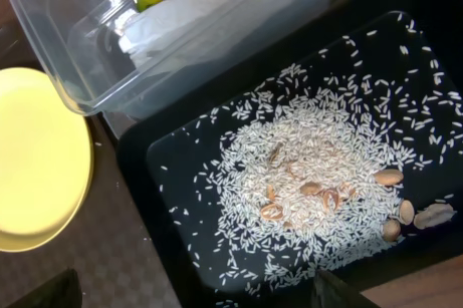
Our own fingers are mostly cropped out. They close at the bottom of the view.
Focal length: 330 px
Relative to the jaws, the side-to-side position of the black tray at (457, 38) is seven inches right.
Projected onto the approach axis, the distance from the fingertips to the black tray at (457, 38) comes to seven inches.
For pointing at the black tray at (457, 38), the required shift in the wrist image is up.
